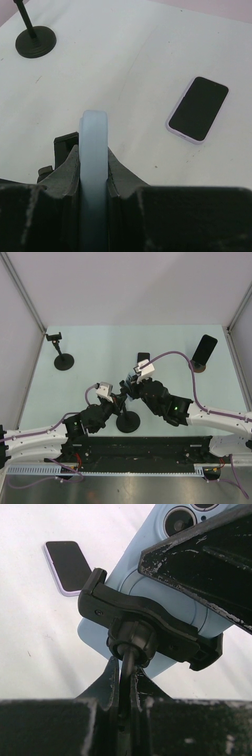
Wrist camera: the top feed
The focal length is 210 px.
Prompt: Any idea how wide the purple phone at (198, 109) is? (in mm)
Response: approx. 75 millimetres

